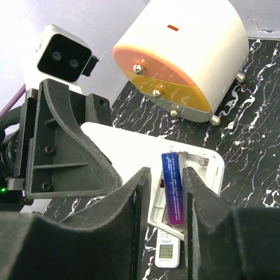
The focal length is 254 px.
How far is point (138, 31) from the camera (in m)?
0.456
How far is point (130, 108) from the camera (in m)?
0.772
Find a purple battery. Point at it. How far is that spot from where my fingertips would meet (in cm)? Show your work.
Where the fingertips would meet: at (165, 172), depth ~ 14.9 cm
Purple battery: at (174, 192), depth ~ 14.3 cm
Ahead = object depth - fingertip depth = 14.3 - 14.9 = -0.6 cm
Right of the fingertips ~ 0.5 cm
Down from the fingertips ~ 1.1 cm
Distance = sqrt(ahead**2 + right**2 + down**2) = sqrt((-0.6)**2 + 0.5**2 + 1.1**2) = 1.3 cm
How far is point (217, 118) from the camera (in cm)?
57.6
